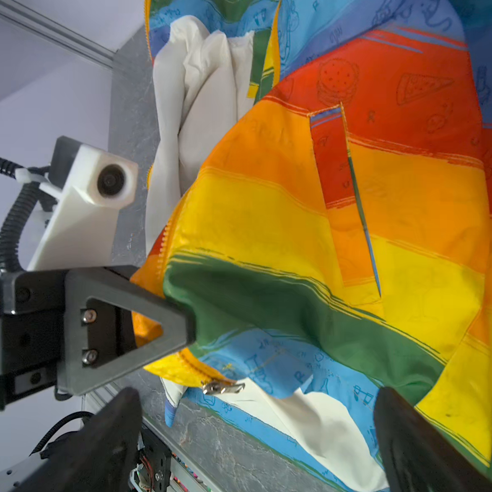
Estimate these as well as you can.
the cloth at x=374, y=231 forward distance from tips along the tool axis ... 11.8 centimetres
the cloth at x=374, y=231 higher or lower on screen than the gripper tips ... higher
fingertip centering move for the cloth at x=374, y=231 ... 8.5 centimetres right, then 0.5 centimetres up
